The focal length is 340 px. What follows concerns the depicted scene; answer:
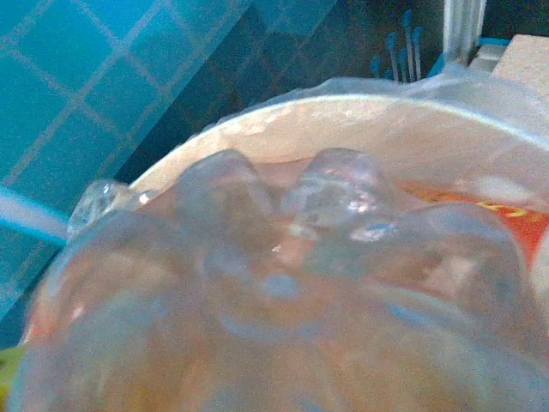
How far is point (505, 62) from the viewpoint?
45.9 centimetres

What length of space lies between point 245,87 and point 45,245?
0.557ft

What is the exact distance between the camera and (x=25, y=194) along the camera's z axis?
17.2cm

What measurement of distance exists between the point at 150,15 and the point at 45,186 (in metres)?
0.11

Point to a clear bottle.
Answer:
(283, 258)

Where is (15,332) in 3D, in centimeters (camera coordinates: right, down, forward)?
(-15.4, 7.6, 19.7)

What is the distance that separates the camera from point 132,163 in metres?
0.21

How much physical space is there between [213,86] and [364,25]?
198mm

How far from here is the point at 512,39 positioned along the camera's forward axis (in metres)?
0.47

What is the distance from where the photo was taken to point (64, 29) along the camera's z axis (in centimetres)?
15.6

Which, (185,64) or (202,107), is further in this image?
(202,107)

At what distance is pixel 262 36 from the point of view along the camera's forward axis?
246 millimetres

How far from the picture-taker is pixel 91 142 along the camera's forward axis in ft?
0.61

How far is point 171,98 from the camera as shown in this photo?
21.2cm

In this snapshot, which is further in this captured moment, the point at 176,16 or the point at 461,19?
the point at 461,19

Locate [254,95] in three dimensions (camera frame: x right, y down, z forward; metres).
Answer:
(-0.016, -0.087, 0.263)

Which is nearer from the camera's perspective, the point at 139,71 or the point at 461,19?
the point at 139,71

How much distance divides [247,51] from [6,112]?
0.502ft
